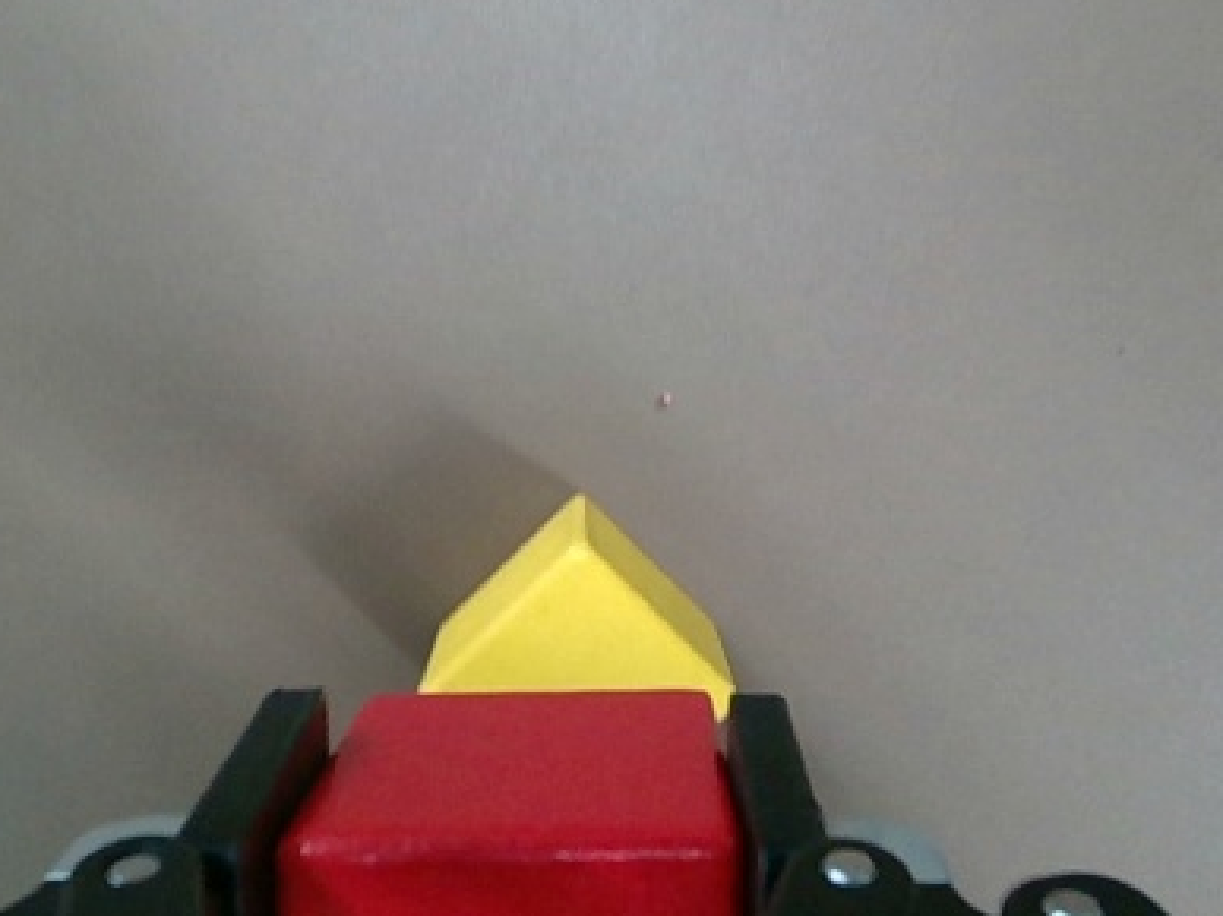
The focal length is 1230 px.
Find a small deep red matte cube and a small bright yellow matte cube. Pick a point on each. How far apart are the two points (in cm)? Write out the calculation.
Small deep red matte cube: at (510, 863), depth ~ 12.5 cm
Small bright yellow matte cube: at (579, 614), depth ~ 25.3 cm
Offset in the image plane ~ 0.9 cm
Depth offset = 25.3 - 12.5 = 12.8 cm
Distance = sqrt(offset in the image plane**2 + depth offset**2) = sqrt(0.9**2 + 12.8**2) = 12.8 cm
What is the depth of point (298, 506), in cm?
30.4
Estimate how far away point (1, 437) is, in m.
0.301
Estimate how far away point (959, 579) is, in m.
0.308
